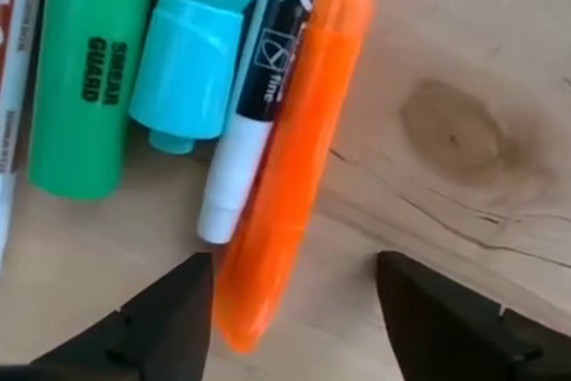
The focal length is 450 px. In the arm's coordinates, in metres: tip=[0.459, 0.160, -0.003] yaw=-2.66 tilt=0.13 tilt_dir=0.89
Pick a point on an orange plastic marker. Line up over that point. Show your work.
Orange plastic marker: pixel (261, 251)
Going straight down, the gripper lands at: (301, 264)
Error right in the picture ≈ -0.009 m
Error up in the picture ≈ 0.009 m
Picture right, in the arm's axes = (cos(yaw), sin(yaw)) = (cos(-2.66), sin(-2.66)) = (-0.886, -0.463)
Picture up, in the arm's axes = (-sin(yaw), cos(yaw)) = (0.463, -0.886)
Move = error right × picture right + error up × picture up = -0.009 × (-0.886, -0.463) + 0.009 × (0.463, -0.886) = (0.012, -0.004) m
Goal = tip + move = (0.459, 0.160) + (0.012, -0.004) = (0.471, 0.156) m
Distance to move = √(0.012² + (-0.004)²) = 0.013 m
Lined up to begin with (within 0.02 m)? 0.013 < 0.02, so yes
